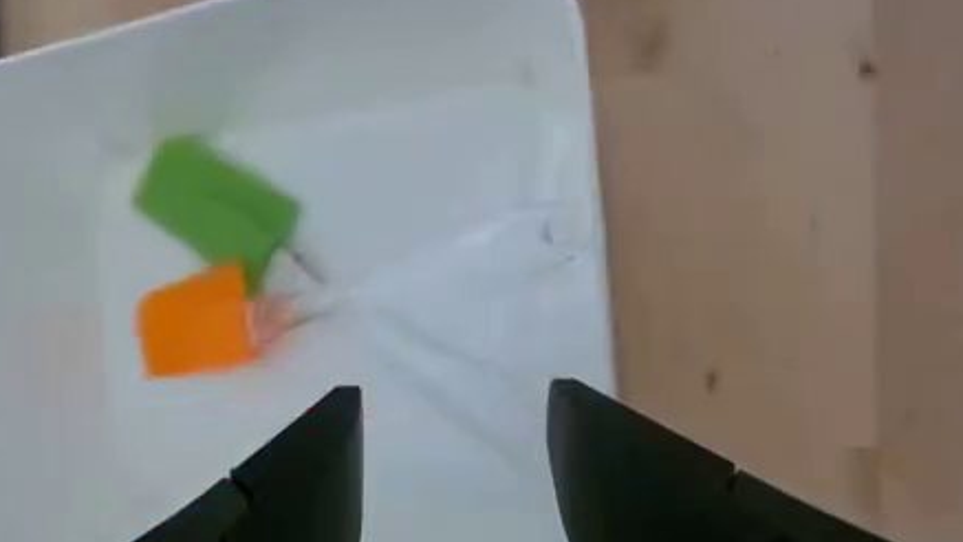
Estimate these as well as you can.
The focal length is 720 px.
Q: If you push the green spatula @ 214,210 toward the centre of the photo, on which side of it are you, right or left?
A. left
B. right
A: A
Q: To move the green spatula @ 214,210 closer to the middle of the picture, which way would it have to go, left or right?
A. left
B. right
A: B
